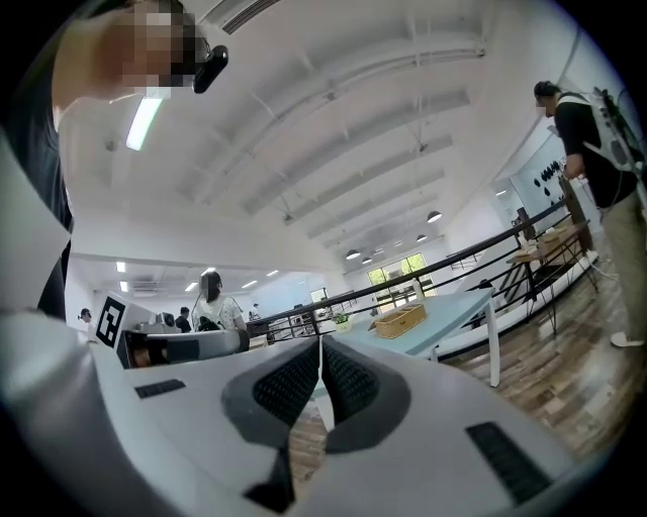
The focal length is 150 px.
Tell me the distance from the viewpoint to pixel (374, 170).
Options: 340 cm | 241 cm
340 cm
Tell me the distance from the viewpoint to pixel (416, 204).
Options: 505 cm | 919 cm
505 cm
Tell me the distance from the viewpoint to pixel (315, 285).
Options: 77 cm | 542 cm | 148 cm | 283 cm
542 cm
Tell me the distance from the viewpoint to pixel (362, 225).
Options: 856 cm | 379 cm | 570 cm
570 cm
Tell me the distance from the viewpoint to pixel (429, 203).
Options: 496 cm | 815 cm | 302 cm | 1340 cm
496 cm
Tell me the distance from the viewpoint to pixel (402, 156).
Options: 565 cm | 308 cm
308 cm
If I'm looking through this camera, how far away is pixel (284, 197)?
Options: 203 cm | 1039 cm | 603 cm | 349 cm
349 cm
Roughly how far is pixel (402, 156) from pixel (429, 203) in the actual scene?
Options: 285 cm | 61 cm | 28 cm | 132 cm
285 cm
